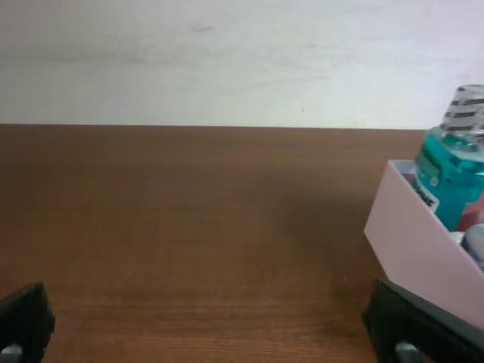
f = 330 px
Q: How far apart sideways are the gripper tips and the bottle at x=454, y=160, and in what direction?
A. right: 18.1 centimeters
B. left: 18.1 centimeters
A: A.
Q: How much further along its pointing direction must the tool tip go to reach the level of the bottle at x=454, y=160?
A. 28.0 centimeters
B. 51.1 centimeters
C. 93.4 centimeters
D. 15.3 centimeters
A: D.
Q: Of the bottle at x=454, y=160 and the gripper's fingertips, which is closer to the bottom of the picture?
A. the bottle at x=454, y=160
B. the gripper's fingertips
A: B.
